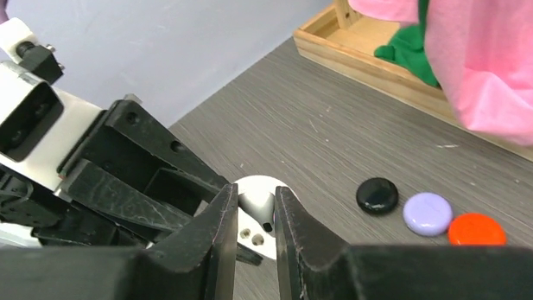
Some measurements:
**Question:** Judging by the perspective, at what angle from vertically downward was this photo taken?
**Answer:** Around 46 degrees.

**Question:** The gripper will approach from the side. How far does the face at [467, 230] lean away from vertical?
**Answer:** Around 87 degrees.

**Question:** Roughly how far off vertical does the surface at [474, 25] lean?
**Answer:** Around 0 degrees.

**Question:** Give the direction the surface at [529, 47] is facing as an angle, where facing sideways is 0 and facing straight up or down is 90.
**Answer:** Around 3 degrees.

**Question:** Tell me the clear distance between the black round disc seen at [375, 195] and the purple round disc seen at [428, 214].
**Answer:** Around 0.013 metres.

